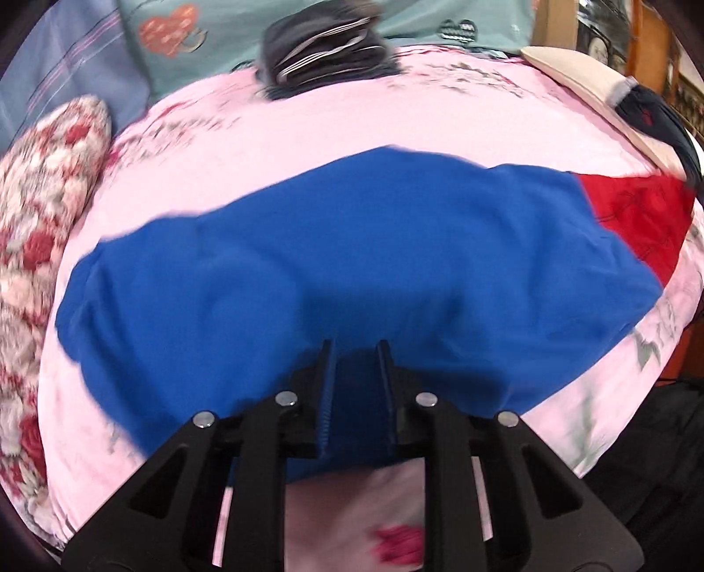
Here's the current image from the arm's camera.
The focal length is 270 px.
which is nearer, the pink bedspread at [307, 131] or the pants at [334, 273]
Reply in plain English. The pants is closer.
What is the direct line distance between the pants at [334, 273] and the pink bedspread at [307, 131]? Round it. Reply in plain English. The distance is about 23cm.
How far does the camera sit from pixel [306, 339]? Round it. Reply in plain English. Estimated at 13cm.
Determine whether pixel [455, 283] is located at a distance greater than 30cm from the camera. No.
